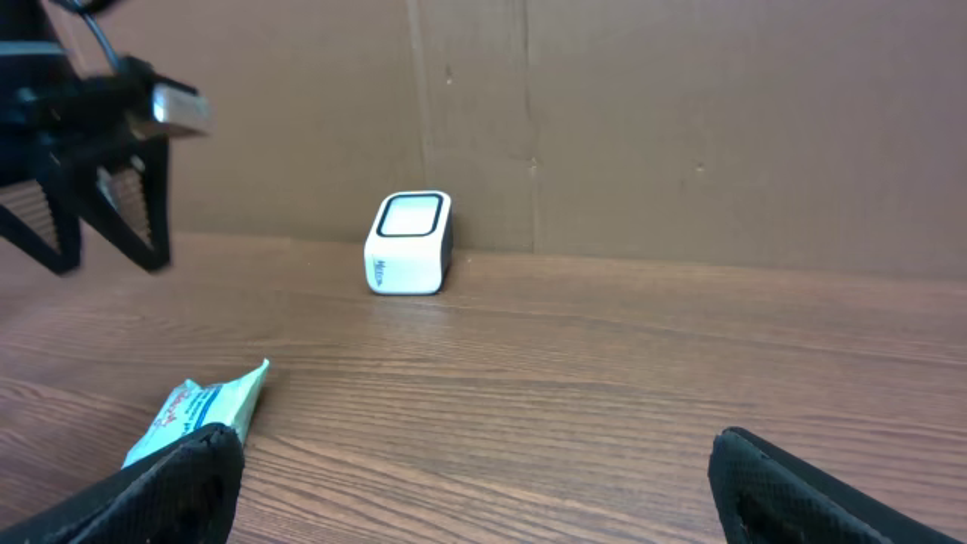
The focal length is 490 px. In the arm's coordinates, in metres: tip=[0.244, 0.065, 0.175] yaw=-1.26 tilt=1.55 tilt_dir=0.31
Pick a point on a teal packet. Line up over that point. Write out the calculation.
Teal packet: pixel (219, 402)
Spot straight below the gripper: below the picture
Offset right in the picture ~ -0.208 m
Offset up in the picture ~ 0.216 m
Picture right, in the arm's axes = (cos(yaw), sin(yaw)) = (cos(-1.26), sin(-1.26)) = (0.306, -0.952)
Picture up, in the arm's axes = (-sin(yaw), cos(yaw)) = (0.952, 0.306)
Move = offset right * picture right + offset up * picture up = -0.208 * (0.306, -0.952) + 0.216 * (0.952, 0.306) = (0.142, 0.264) m
Goal = tip + move = (0.244, 0.065) + (0.142, 0.264) = (0.386, 0.329) m
Distance to move = sqrt(0.142**2 + 0.264**2) = 0.300 m
Already lined up (within 0.02 m)? 0.300 >= 0.02, so no
